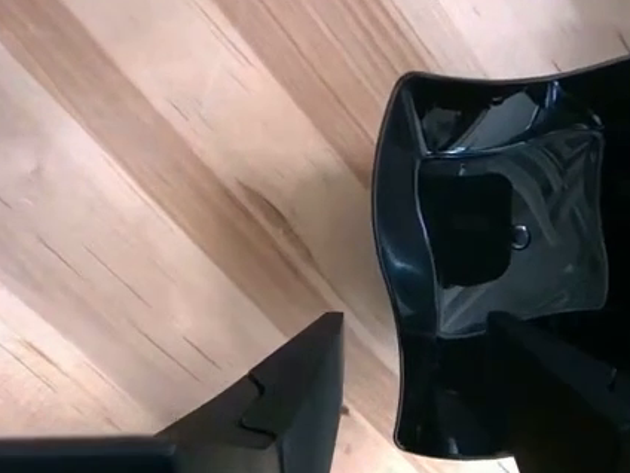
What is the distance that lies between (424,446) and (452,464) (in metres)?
0.06

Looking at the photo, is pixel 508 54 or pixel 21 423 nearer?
pixel 508 54

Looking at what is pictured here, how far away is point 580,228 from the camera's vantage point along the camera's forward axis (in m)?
0.12

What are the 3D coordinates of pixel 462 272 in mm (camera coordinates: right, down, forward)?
(38, 9, 119)

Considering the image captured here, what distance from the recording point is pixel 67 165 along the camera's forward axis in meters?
0.12

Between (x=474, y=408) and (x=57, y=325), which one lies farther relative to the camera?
(x=57, y=325)

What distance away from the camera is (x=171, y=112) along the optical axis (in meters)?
0.12

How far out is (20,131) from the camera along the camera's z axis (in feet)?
0.40

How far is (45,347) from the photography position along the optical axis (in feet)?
0.45

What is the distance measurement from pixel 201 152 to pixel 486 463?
129 millimetres

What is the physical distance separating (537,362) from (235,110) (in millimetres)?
90

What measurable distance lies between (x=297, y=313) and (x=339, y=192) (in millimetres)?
36

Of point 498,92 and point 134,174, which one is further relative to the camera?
point 134,174

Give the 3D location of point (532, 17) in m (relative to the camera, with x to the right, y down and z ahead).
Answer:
(0.056, -0.056, 0.118)

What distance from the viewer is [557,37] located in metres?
0.12

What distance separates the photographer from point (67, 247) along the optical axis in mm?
130

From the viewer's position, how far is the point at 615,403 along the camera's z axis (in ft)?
0.19
